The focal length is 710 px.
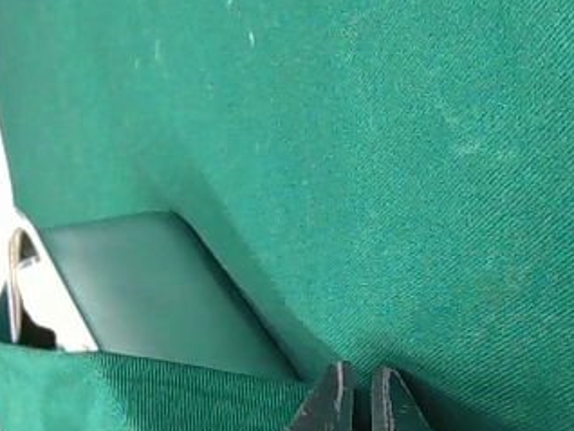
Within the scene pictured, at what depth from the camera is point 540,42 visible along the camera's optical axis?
96 millimetres

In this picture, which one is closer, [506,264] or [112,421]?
[506,264]

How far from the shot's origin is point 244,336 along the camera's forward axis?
0.598 ft

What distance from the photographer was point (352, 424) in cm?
11.8

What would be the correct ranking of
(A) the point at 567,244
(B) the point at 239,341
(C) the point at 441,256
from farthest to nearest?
1. (B) the point at 239,341
2. (C) the point at 441,256
3. (A) the point at 567,244

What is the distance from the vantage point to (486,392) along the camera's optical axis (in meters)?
0.12

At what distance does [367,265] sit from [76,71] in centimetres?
17.4

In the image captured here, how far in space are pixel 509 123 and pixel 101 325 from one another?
4.56 inches

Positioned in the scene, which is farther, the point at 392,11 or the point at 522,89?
the point at 392,11

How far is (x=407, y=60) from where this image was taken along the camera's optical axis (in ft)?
0.39

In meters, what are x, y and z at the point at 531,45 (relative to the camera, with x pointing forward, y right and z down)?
(0.098, 0.034, -0.023)

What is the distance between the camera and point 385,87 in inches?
4.95

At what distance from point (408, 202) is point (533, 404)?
41mm

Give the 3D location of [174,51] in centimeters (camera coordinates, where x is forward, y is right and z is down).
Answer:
(19.9, -2.9, -4.3)

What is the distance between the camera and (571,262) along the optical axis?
0.318ft

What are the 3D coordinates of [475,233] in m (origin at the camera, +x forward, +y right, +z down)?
(0.112, 0.030, 0.003)

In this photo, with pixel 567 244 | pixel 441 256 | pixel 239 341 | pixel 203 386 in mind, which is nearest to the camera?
pixel 567 244

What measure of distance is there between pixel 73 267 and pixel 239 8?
80 millimetres

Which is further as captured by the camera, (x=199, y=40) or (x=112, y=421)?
(x=199, y=40)

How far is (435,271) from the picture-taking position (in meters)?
0.12

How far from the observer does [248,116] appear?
17.0 cm
